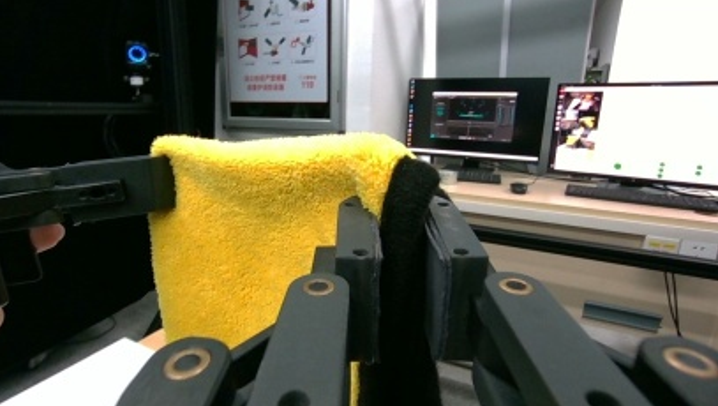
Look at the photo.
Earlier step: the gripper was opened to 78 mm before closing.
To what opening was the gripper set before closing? 78 mm
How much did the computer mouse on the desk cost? Can't tell from the photo.
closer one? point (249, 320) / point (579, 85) Point (249, 320) is the nearer one.
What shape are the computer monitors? The monitors are rectangular.
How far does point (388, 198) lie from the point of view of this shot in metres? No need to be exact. Point (388, 198) sits about 0.1 meters away.
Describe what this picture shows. Dark gripper jaws hold a fuzzy yellow and black cloth in a room with a poster on the wall and two computer monitors on a desk.
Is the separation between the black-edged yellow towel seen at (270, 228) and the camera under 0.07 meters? no
